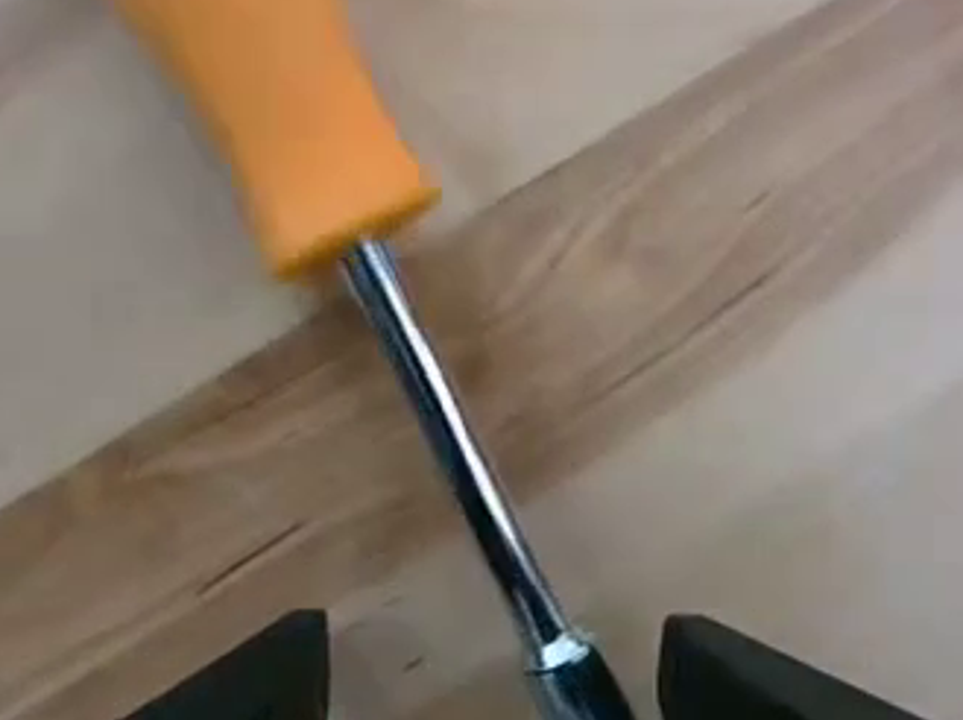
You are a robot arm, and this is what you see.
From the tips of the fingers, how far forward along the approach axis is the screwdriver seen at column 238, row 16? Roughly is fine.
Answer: 5 millimetres
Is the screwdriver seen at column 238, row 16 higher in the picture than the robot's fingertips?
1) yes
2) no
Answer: 1
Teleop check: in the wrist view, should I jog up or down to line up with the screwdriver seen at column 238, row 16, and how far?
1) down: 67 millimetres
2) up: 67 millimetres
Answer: 2
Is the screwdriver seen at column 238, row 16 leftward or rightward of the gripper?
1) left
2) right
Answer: 1
